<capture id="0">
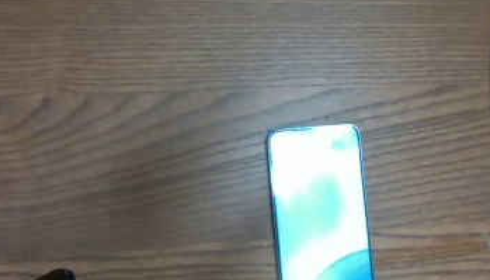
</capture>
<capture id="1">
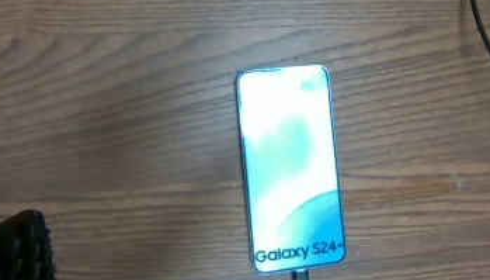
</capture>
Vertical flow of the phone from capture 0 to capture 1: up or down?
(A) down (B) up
B
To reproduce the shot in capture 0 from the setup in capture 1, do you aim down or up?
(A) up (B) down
A
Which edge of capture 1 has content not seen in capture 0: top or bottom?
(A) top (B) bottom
B
